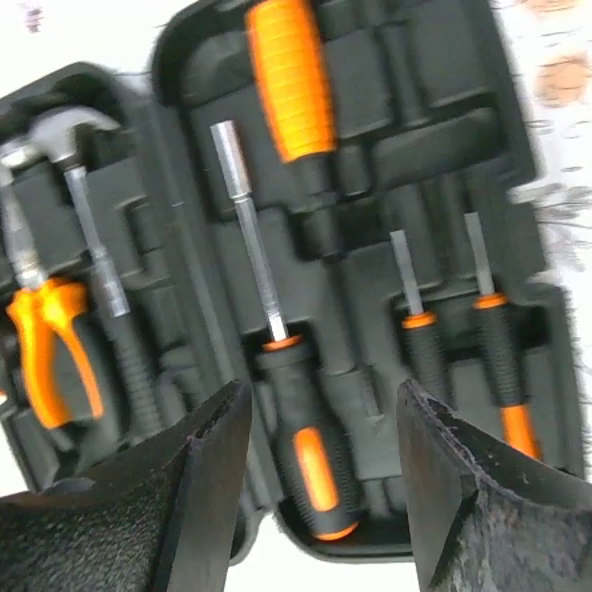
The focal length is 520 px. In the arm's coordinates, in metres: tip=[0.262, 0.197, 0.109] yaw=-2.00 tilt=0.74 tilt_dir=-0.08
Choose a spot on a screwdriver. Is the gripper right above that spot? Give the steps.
Screwdriver: at (502, 354)
Spot straight below the gripper: (380, 335)
Gap right in the picture ≈ 0.050 m
Gap up in the picture ≈ -0.005 m
Picture right, in the arm's axes = (cos(yaw), sin(yaw)) = (cos(-2.00), sin(-2.00)) = (-0.416, -0.909)
Picture up, in the arm's axes = (-sin(yaw), cos(yaw)) = (0.909, -0.416)
Move = gap right × picture right + gap up × picture up = 0.050 × (-0.416, -0.909) + (-0.005) × (0.909, -0.416) = (-0.025, -0.043) m
Target = tip + move = (0.262, 0.197) + (-0.025, -0.043) = (0.237, 0.154) m
Distance to move = √((-0.025)² + (-0.043)²) = 0.050 m
Lined up (within 0.02 m)? 0.050 ≥ 0.02, so no
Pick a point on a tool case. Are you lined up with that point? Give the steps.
Tool case: at (431, 136)
Spot straight below the gripper: (380, 335)
Gap right in the picture ≈ 0.018 m
Gap up in the picture ≈ 0.082 m
Picture right, in the arm's axes = (cos(yaw), sin(yaw)) = (cos(-2.00), sin(-2.00)) = (-0.416, -0.909)
Picture up, in the arm's axes = (-sin(yaw), cos(yaw)) = (0.909, -0.416)
Move = gap right × picture right + gap up × picture up = 0.018 × (-0.416, -0.909) + 0.082 × (0.909, -0.416) = (0.067, -0.050) m
Target = tip + move = (0.262, 0.197) + (0.067, -0.050) = (0.329, 0.147) m
Distance to move = √(0.067² + (-0.050)²) = 0.084 m
Lined up (within 0.02 m)? 0.084 ≥ 0.02, so no
